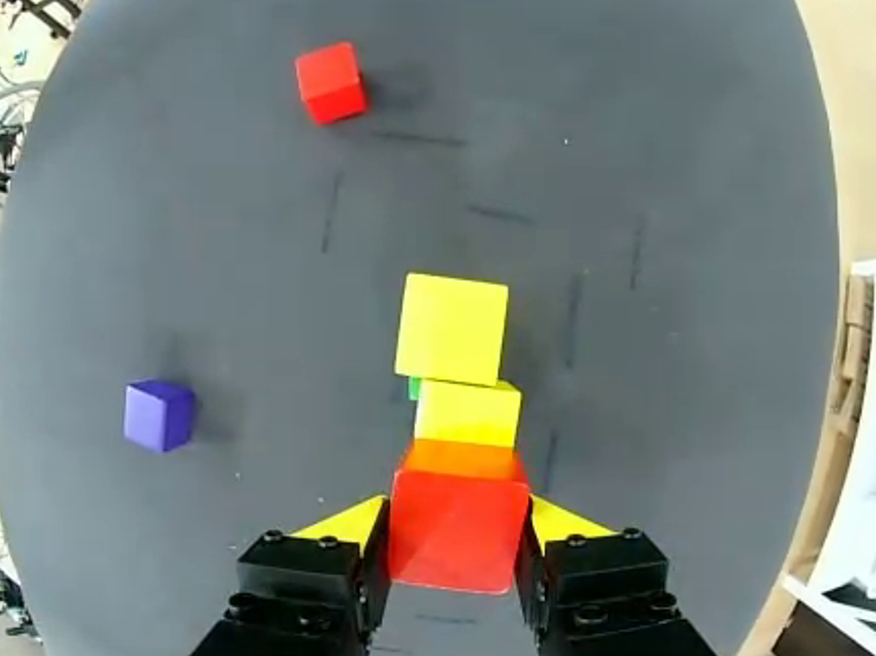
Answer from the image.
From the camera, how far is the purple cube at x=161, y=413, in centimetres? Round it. Approx. 17 cm
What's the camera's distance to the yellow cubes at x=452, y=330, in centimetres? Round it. Approx. 12 cm
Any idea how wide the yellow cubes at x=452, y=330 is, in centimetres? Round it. Approx. 3 cm
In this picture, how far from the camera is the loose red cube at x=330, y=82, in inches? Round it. Approx. 7 in
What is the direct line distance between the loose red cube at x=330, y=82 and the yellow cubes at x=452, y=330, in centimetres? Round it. Approx. 15 cm
